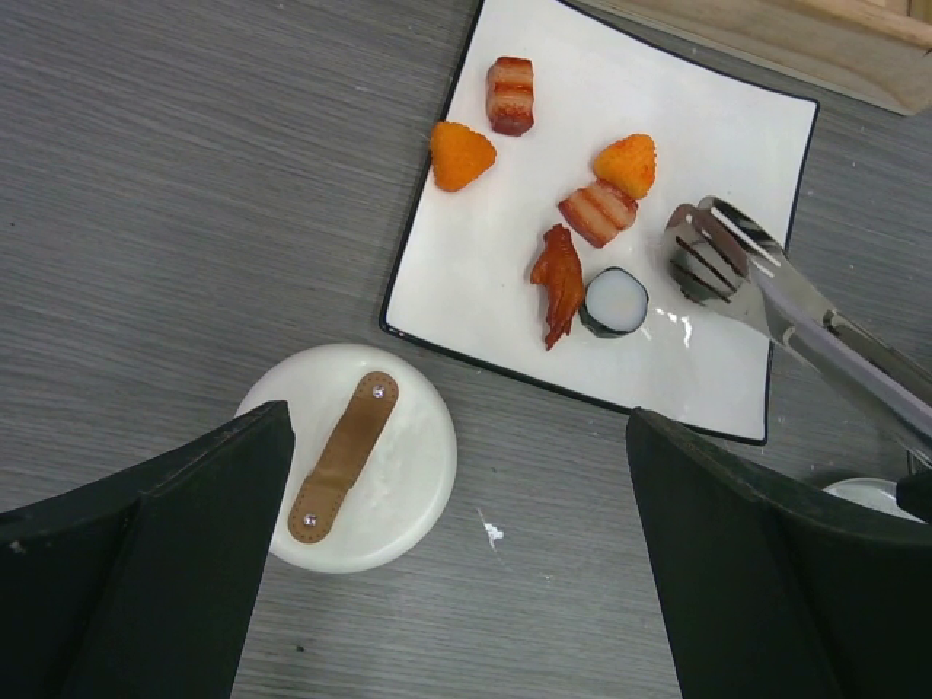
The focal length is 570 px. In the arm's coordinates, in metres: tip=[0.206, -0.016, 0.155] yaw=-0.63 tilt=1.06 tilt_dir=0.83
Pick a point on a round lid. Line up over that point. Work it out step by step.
Round lid: pixel (399, 495)
Spot straight below the gripper: (406, 429)
Error right in the picture ≈ -0.003 m
Error up in the picture ≈ -0.030 m
Picture right, in the arm's axes = (cos(yaw), sin(yaw)) = (cos(-0.63), sin(-0.63)) = (0.808, -0.589)
Picture up, in the arm's axes = (-sin(yaw), cos(yaw)) = (0.589, 0.808)
Move = error right × picture right + error up × picture up = -0.003 × (0.808, -0.589) + (-0.030) × (0.589, 0.808) = (-0.020, -0.022) m
New position = tip + move = (0.206, -0.016) + (-0.020, -0.022) = (0.186, -0.038) m
Distance to move = √((-0.020)² + (-0.022)²) = 0.030 m
Lined up before the move (within 0.02 m)? 0.030 ≥ 0.02, so no
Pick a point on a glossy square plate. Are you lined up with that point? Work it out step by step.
Glossy square plate: pixel (733, 137)
Spot straight below the gripper: (406, 429)
Error right in the picture ≈ 0.190 m
Error up in the picture ≈ 0.177 m
Picture right, in the arm's axes = (cos(yaw), sin(yaw)) = (cos(-0.63), sin(-0.63)) = (0.808, -0.589)
Picture up, in the arm's axes = (-sin(yaw), cos(yaw)) = (0.589, 0.808)
Move = error right × picture right + error up × picture up = 0.190 × (0.808, -0.589) + 0.177 × (0.589, 0.808) = (0.258, 0.031) m
New position = tip + move = (0.206, -0.016) + (0.258, 0.031) = (0.464, 0.015) m
Distance to move = √(0.258² + 0.031²) = 0.260 m
Lined up (within 0.02 m)? 0.260 ≥ 0.02, so no
